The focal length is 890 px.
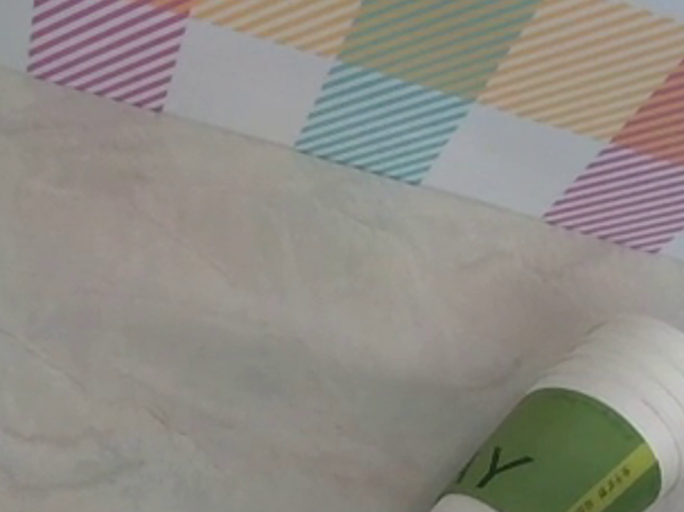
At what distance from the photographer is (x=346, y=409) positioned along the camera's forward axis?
1.605 feet

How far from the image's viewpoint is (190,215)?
1.727 ft

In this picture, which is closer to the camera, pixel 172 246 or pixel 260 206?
pixel 172 246

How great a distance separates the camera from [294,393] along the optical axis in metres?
0.483

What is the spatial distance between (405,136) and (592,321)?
168mm

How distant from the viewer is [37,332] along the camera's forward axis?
0.446 metres

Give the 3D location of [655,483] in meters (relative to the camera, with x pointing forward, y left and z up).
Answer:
(0.448, -0.150, -0.111)

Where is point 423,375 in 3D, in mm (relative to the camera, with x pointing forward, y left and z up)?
(521, -46, -69)

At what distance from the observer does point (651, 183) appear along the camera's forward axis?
0.599m

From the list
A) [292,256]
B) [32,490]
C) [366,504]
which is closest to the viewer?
[32,490]

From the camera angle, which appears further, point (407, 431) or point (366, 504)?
point (407, 431)

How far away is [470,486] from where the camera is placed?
0.431 m

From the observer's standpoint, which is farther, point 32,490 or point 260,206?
point 260,206

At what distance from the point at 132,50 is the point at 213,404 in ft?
0.722

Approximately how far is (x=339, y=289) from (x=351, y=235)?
4.3 cm

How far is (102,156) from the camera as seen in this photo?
1.731ft

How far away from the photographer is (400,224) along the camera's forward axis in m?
0.582

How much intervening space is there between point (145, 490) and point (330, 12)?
0.277 m

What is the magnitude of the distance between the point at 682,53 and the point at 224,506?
34.5 cm

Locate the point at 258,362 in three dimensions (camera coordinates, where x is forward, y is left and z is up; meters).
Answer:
(0.486, 0.046, -0.059)

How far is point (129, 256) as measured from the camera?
0.494 meters

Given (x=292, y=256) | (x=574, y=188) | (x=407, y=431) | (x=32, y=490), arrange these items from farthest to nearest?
(x=574, y=188) > (x=292, y=256) > (x=407, y=431) > (x=32, y=490)

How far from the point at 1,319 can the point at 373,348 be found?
8.28 inches
